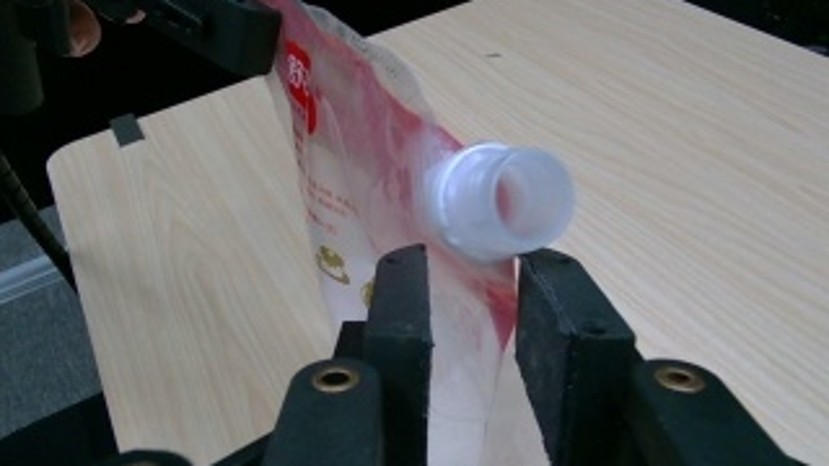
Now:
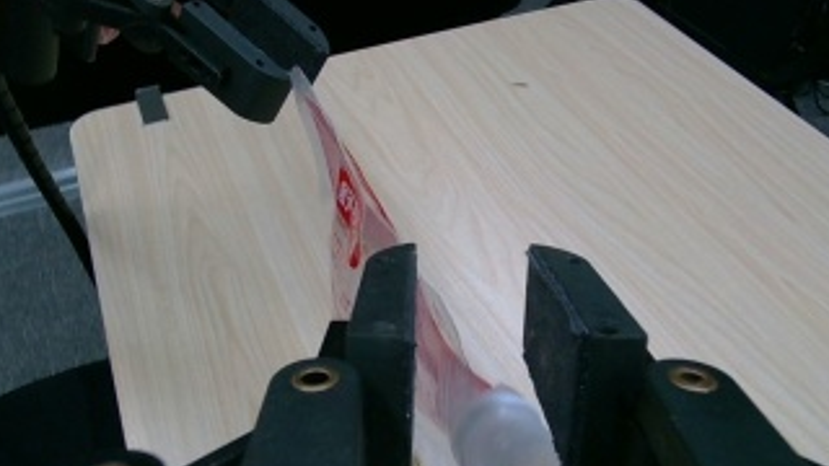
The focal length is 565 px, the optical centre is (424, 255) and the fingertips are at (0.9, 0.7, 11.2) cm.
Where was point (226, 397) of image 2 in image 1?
[232, 419]
